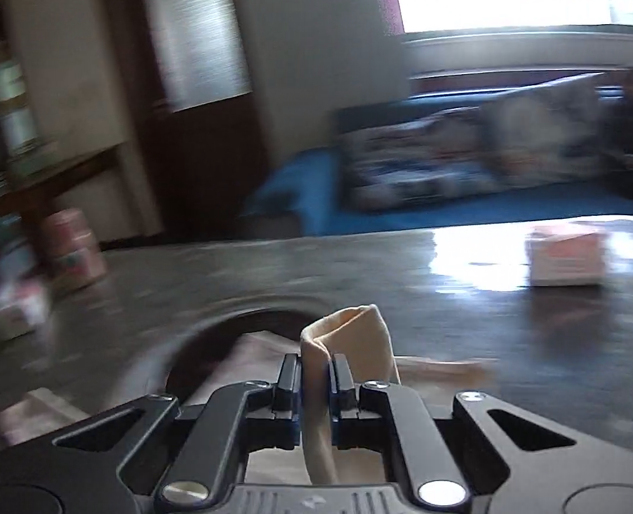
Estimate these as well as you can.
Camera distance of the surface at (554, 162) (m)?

1.67 m

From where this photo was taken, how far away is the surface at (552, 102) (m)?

1.64 m

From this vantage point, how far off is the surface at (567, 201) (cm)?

152 cm

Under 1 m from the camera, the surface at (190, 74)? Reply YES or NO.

NO

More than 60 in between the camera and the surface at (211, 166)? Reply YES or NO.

YES

